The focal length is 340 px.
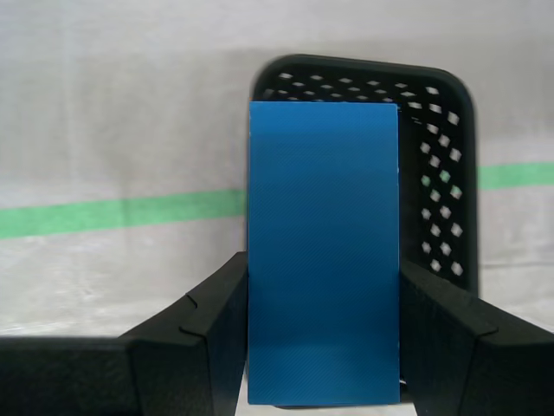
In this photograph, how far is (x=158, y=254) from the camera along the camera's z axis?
231 millimetres

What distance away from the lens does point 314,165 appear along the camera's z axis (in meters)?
0.094

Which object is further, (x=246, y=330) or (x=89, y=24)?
(x=89, y=24)

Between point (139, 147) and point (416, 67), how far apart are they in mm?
187

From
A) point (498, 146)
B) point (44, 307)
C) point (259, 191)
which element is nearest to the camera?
point (259, 191)

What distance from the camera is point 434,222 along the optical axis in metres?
0.237

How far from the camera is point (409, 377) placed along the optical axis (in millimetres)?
83

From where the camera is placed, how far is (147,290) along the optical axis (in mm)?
228

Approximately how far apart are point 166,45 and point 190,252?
0.148 meters

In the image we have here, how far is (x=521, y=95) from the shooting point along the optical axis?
280 mm

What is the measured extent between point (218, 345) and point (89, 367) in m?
0.032

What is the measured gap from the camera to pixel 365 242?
3.69 inches

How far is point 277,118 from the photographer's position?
9.5 centimetres

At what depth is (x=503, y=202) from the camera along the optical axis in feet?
0.894

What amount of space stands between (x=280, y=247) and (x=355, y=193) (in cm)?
2.5

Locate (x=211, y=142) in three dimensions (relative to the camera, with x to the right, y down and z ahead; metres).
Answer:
(-0.052, -0.049, 0.241)

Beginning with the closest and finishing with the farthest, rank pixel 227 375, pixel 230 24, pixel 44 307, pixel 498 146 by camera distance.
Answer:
pixel 227 375 < pixel 44 307 < pixel 230 24 < pixel 498 146

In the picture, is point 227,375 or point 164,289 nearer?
point 227,375

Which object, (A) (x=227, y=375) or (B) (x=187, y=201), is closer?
(A) (x=227, y=375)

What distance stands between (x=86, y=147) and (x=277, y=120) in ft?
0.619

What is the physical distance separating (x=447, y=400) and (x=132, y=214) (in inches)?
8.47

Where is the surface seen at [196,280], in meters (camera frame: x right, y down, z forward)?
(-0.060, 0.047, 0.234)

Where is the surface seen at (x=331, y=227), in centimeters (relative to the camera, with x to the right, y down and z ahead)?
(1.3, 0.4, 9.4)
